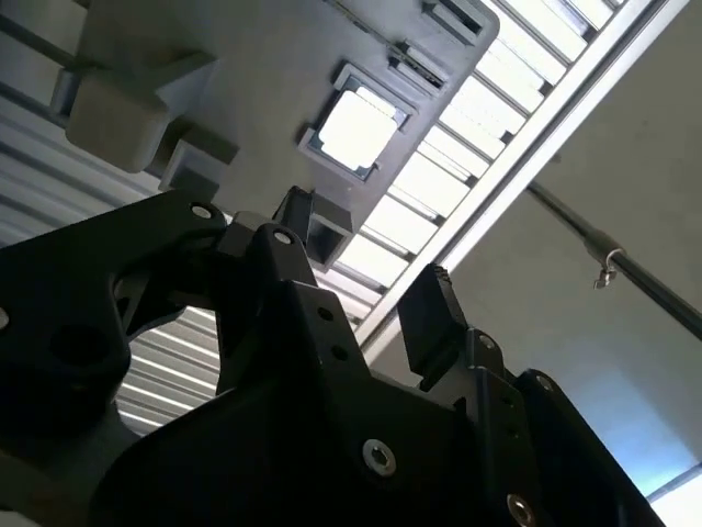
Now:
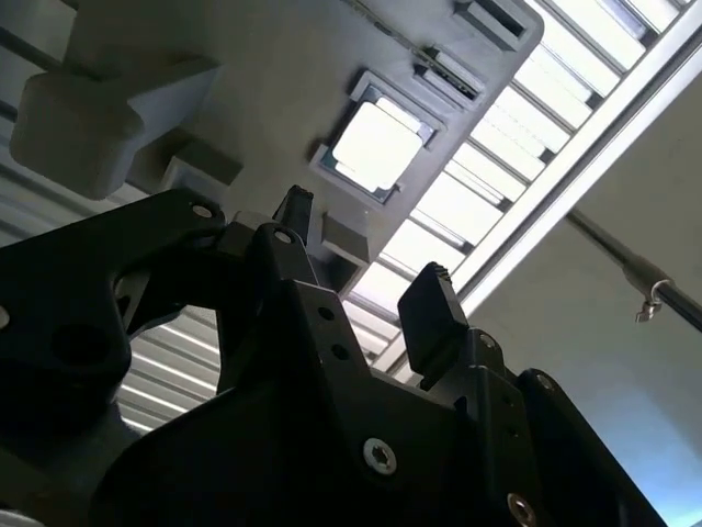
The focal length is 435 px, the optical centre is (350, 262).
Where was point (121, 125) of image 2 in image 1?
[154, 112]
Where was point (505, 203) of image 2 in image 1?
[471, 179]
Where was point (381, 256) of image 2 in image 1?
[363, 229]
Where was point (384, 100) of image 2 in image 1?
[363, 89]
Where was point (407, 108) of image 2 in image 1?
[383, 95]
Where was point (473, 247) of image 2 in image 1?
[444, 219]
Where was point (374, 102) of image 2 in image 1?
[354, 91]
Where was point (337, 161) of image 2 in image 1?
[322, 143]
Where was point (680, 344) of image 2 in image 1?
[649, 318]
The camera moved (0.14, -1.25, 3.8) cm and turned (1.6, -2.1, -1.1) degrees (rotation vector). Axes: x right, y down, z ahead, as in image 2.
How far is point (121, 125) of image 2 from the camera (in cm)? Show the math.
In image 1: (154, 112)
Lens distortion: small
Without the rotation = (154, 112) rotated by (-1.6, 2.1, 1.1) degrees = (177, 124)
Shift in x = 177 - 121 = 56 px
Pixels from centre = 177 - 350 = -173 px
Depth = (focal length · move right - pixels from centre · move ahead) / shift = (435 · 0.14 - (-173) · 3.8) / 56 = (60.9 - (-657.4)) / 56 = 718.3 / 56 = 12.8 cm
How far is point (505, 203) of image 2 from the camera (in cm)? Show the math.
In image 1: (471, 179)
Lens distortion: small
Without the rotation = (471, 179) rotated by (-1.6, 2.1, 1.1) degrees = (489, 193)
Shift in x = 489 - 505 = -16 px
Pixels from centre = 489 - 350 = 139 px
Depth = (focal length · move right - pixels from centre · move ahead) / shift = (435 · 0.14 - 139 · 3.8) / (-16) = (60.9 - 528.2) / (-16) = -467.3 / (-16) = 29.2 cm
